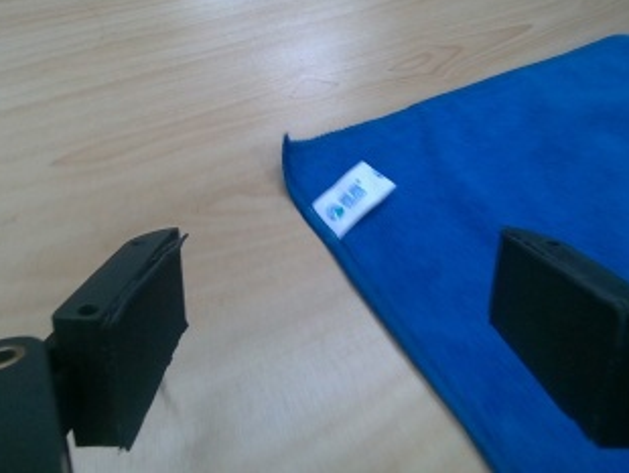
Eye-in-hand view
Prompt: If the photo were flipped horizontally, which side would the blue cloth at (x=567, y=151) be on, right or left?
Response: left

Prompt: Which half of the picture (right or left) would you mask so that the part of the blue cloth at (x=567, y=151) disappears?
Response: right

